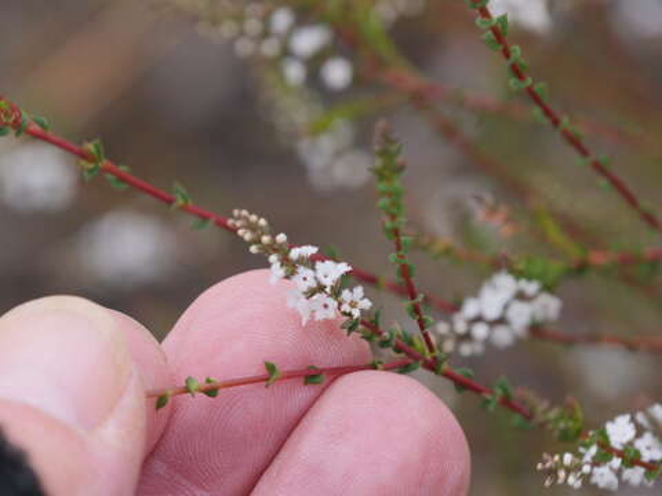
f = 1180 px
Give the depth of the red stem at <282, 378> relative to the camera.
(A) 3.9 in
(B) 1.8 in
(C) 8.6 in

A

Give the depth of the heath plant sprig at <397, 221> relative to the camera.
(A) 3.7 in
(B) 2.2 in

A

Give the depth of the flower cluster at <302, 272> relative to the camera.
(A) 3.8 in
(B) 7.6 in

A

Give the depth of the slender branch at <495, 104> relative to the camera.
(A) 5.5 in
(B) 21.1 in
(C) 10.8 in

A

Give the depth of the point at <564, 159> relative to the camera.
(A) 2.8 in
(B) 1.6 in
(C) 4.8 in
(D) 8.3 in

D

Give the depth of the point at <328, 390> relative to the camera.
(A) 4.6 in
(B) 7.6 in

A

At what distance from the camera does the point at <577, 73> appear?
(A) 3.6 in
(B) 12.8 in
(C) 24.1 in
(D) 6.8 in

D

